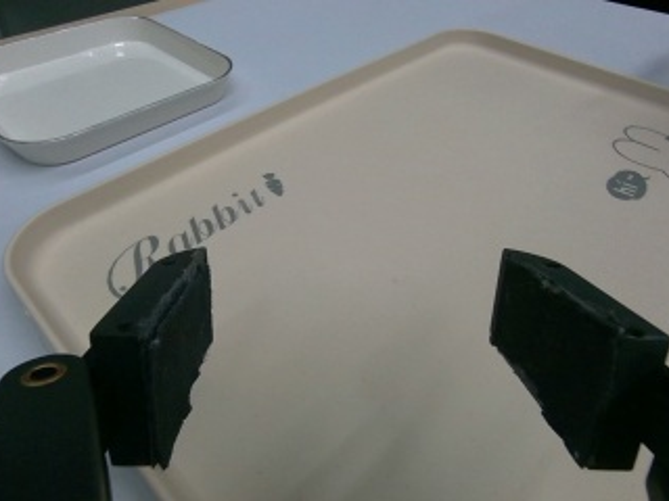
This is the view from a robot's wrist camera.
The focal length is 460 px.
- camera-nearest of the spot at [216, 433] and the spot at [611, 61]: the spot at [216, 433]
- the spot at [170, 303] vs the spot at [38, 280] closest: the spot at [170, 303]
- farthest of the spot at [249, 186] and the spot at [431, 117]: the spot at [431, 117]
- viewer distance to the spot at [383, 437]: 15.4 centimeters
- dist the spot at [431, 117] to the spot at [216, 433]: 23.6 centimeters
